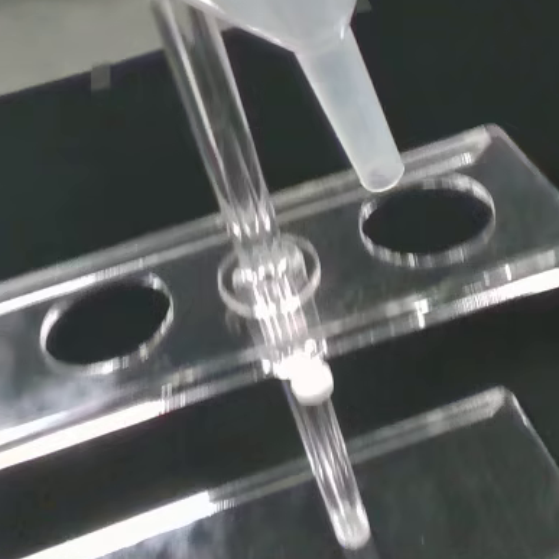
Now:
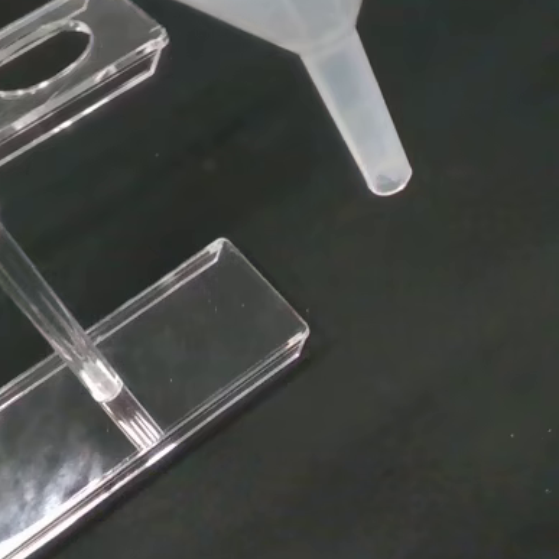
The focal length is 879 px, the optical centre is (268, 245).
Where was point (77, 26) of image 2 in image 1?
[471, 188]
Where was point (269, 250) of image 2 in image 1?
[558, 421]
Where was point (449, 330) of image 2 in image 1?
out of view
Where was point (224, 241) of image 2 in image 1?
[506, 393]
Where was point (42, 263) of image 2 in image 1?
hidden
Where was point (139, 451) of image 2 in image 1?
out of view
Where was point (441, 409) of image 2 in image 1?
out of view
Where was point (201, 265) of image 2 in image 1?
[475, 413]
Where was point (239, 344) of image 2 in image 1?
[510, 531]
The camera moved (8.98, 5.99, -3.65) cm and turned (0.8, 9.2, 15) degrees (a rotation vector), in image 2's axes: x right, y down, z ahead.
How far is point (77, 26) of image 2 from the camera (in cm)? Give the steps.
In image 1: (471, 188)
Lens distortion: small
With the camera's turn undone = (471, 188) rotated by (-0.8, -9.2, -15) degrees = (308, 170)
Parallax in x = 308 - 77 = 231 px
Pixels from centre = 308 - 268 = 40 px
Depth = (focal length × move right - pixels from centre × move ahead) / parallax = (879 × 8.98 - 40 × (-3.65)) / 231 = (7893.42 - (-146)) / 231 = 8039.42 / 231 = 34.8 cm
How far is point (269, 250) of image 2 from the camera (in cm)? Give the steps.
In image 1: (558, 421)
Lens distortion: small
With the camera's turn undone = (558, 421) rotated by (-0.8, -9.2, -15) degrees = (445, 366)
Parallax in x = 445 - 269 = 176 px
Pixels from centre = 445 - 268 = 177 px
Depth = (focal length × move right - pixels from centre × move ahead) / parallax = (879 × 8.98 - 177 × (-3.65)) / 176 = (7893.42 - (-646.05)) / 176 = 8539.47 / 176 = 48.5 cm
